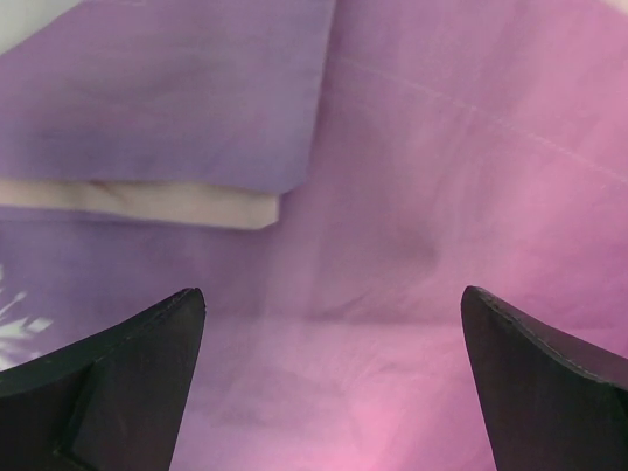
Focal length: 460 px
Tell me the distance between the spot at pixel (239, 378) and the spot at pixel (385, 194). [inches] I'd say 3 inches.
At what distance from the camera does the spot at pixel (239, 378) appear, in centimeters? Depth: 16 centimeters.
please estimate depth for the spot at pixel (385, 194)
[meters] 0.15 meters, roughly.
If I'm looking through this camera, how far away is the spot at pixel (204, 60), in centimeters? 13 centimeters, roughly.
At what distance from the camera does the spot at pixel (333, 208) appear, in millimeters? It's about 146 millimeters away.
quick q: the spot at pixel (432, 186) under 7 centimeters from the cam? no
